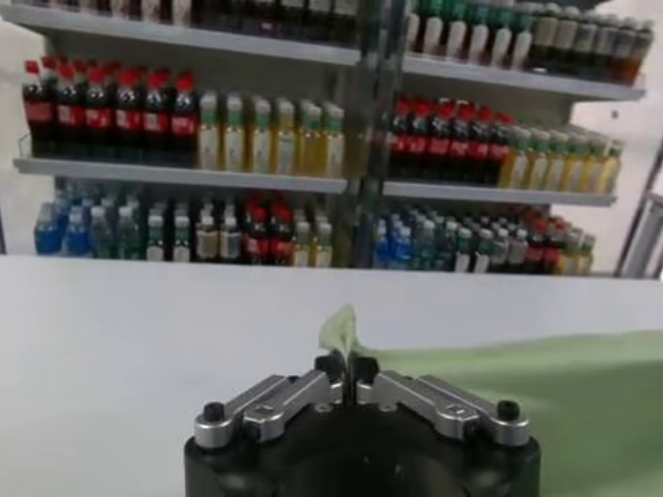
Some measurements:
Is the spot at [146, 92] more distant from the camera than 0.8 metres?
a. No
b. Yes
b
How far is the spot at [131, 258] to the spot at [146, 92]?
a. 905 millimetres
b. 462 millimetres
b
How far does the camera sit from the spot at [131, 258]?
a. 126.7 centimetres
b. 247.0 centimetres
a
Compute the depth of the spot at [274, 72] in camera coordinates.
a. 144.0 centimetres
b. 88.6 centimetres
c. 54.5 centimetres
a
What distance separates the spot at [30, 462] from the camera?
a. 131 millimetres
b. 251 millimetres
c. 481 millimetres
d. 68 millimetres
b
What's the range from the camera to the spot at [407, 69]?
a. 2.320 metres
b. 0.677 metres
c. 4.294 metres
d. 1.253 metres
d
